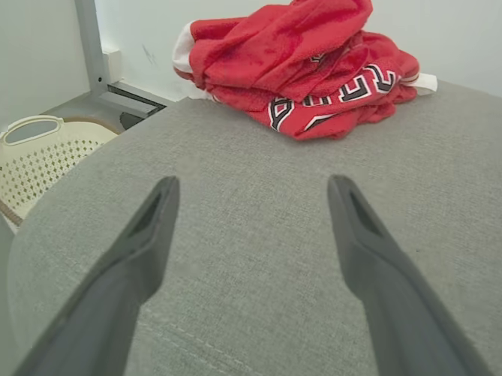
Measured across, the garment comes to 12.9cm.
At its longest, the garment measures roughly 19.4cm.
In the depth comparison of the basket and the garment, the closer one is the garment.
